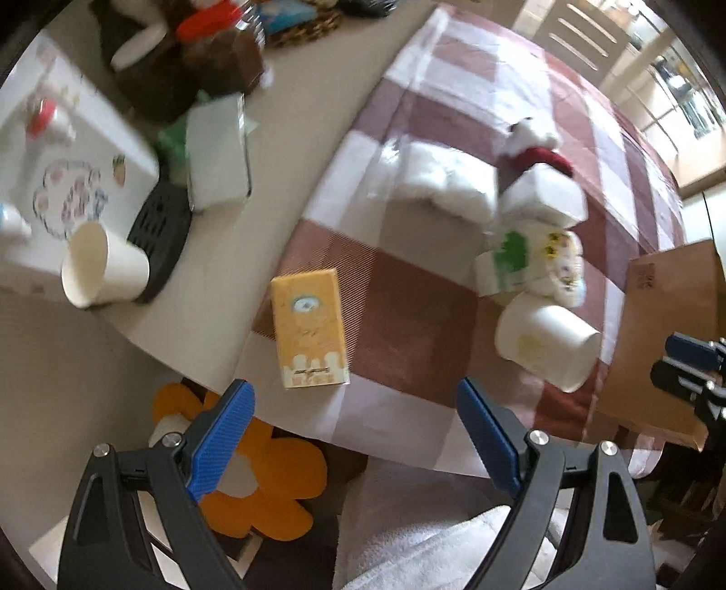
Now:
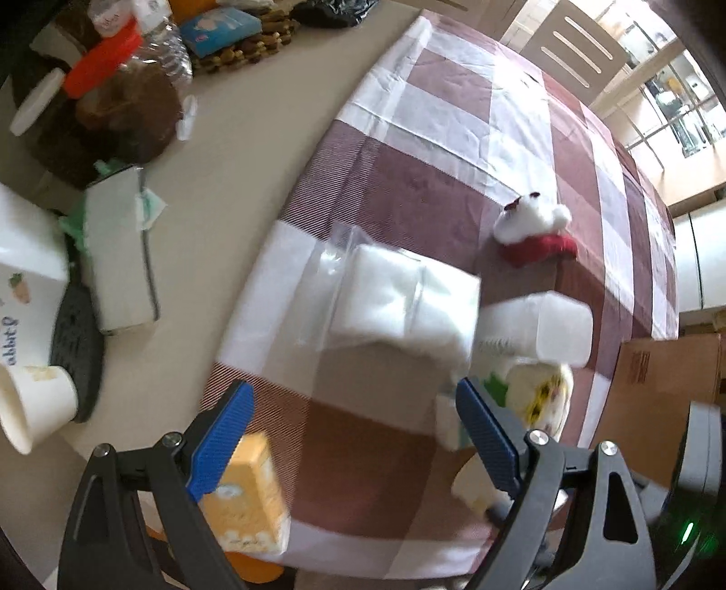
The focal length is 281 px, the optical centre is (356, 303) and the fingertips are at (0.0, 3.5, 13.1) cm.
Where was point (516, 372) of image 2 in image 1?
[529, 227]
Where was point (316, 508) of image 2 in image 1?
[375, 357]
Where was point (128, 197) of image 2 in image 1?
[231, 112]
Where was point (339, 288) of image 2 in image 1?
[397, 167]
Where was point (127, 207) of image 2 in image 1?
[230, 119]
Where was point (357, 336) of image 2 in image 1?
[413, 190]
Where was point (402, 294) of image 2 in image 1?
[442, 166]
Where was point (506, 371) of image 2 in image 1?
[522, 227]
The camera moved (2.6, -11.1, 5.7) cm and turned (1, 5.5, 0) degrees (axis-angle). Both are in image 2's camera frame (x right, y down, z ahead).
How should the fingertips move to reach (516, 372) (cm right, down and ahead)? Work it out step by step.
Match in image 1: (529, 227)
Lens distortion: too large to triangulate
Depth by eye ≈ 16.0 cm
Right of the camera ≈ 10.5 cm
Down from the camera ≈ 4.6 cm
Offset = (right, down, depth) − fingertips = (10.5, 4.6, 16.0) − (0.0, 3.5, 13.1) = (10.5, 1.1, 2.9) cm
If I closed now, would that point be between the fingertips? no
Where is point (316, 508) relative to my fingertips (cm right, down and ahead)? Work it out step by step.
Match in image 1: (375, 357)
Lens distortion: too large to triangulate
Depth by eye ≈ 17.7 cm
Right of the camera ≈ -3.2 cm
Down from the camera ≈ 16.2 cm
Offset = (right, down, depth) − fingertips = (-3.2, 16.2, 17.7) − (0.0, 3.5, 13.1) = (-3.2, 12.7, 4.6) cm
If I closed now, would that point be between the fingertips? no
